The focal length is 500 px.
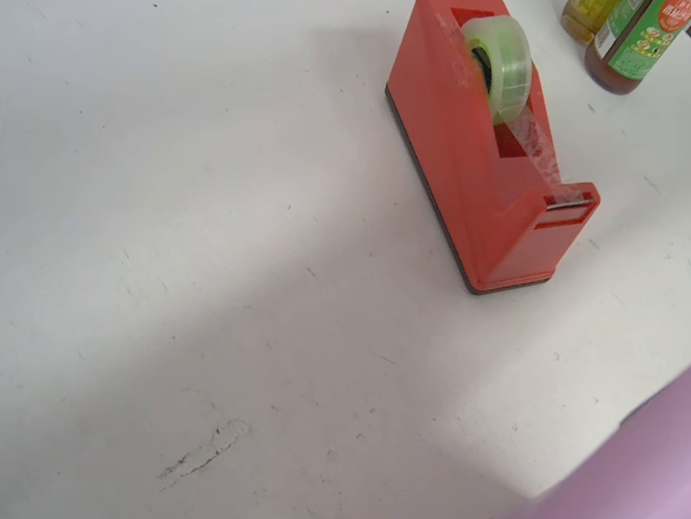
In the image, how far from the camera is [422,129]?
32.1 centimetres

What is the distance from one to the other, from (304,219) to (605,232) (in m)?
0.22

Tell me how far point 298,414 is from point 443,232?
14.4cm

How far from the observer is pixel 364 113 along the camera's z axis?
355mm

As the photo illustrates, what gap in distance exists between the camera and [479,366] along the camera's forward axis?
0.887 feet

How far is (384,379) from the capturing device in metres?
0.25

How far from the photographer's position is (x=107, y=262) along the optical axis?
25.3 centimetres

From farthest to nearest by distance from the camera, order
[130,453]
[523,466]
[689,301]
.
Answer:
[689,301] > [523,466] > [130,453]

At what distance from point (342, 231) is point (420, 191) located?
64mm

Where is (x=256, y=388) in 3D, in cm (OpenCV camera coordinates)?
(-4.0, 5.8, 23.5)

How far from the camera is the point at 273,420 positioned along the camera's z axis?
22.8 centimetres

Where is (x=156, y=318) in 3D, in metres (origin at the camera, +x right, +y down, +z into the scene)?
(-0.087, 0.028, 0.243)

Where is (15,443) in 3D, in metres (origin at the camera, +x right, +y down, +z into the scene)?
(-0.128, 0.069, 0.202)

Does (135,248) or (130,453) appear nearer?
(130,453)

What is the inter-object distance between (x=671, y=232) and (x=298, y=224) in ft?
0.95

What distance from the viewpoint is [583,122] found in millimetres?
420

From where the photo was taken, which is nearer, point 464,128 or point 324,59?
point 464,128

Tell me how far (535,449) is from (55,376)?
229 mm

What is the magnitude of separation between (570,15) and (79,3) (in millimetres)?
380

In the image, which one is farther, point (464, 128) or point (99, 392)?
point (464, 128)

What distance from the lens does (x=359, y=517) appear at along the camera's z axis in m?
0.21

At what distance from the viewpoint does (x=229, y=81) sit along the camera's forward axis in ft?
1.12

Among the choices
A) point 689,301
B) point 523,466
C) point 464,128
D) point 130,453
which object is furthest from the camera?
point 689,301
